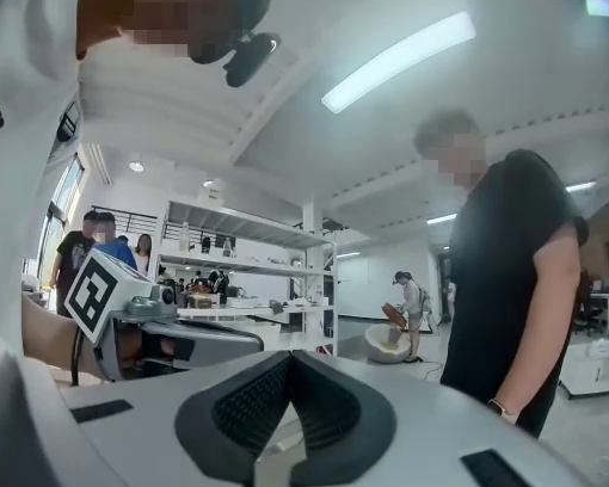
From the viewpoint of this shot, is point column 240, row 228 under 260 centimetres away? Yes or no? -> Yes.
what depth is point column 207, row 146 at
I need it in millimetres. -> 1913 millimetres.
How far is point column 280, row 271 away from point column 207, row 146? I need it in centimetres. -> 176.8 centimetres.
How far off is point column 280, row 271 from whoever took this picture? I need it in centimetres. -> 180.7 centimetres.
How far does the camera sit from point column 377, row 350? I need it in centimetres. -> 253.1 centimetres.
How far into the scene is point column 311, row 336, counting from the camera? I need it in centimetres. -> 223.9 centimetres.
